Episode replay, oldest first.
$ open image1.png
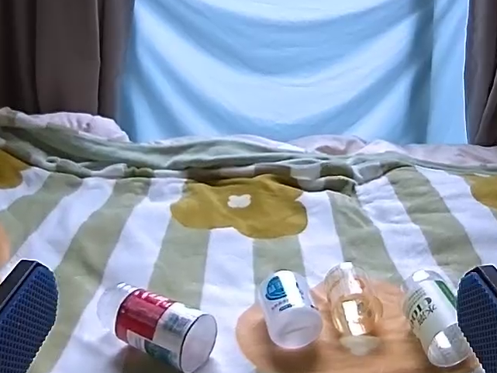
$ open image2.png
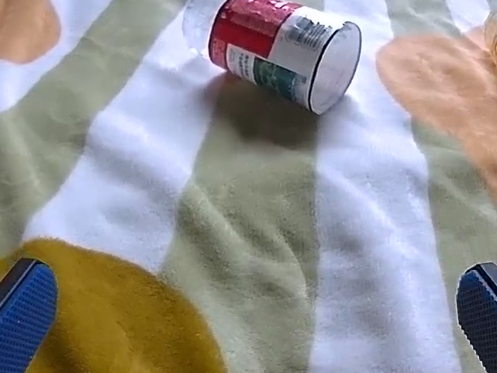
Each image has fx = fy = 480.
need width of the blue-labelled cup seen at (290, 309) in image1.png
My estimate is 5.5 centimeters.

